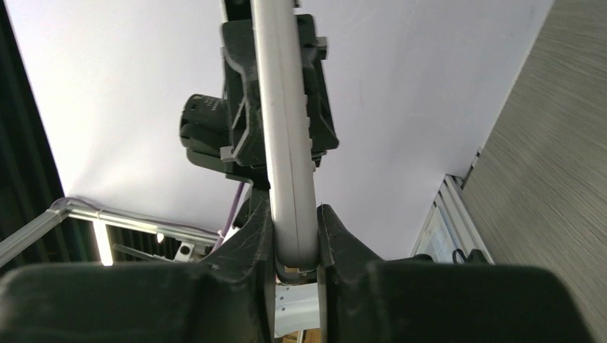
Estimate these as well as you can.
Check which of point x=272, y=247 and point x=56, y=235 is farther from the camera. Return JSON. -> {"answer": "point x=56, y=235"}
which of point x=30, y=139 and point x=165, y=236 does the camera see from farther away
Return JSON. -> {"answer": "point x=30, y=139"}
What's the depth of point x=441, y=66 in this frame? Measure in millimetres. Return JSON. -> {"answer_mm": 570}
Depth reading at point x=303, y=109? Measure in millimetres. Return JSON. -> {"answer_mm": 114}
